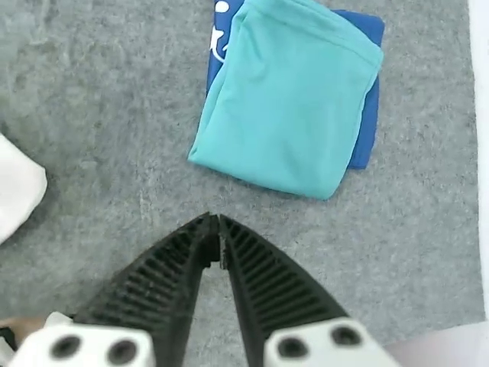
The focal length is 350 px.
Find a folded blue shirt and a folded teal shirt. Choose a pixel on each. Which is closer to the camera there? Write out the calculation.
Folded blue shirt: at (367, 130), depth ≈ 36.1 cm
Folded teal shirt: at (294, 99), depth ≈ 31.0 cm
Comparison: 31.0 < 36.1
Closer to the camera: folded teal shirt
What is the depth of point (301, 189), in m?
0.318
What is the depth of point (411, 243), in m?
0.402
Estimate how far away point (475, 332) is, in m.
0.441
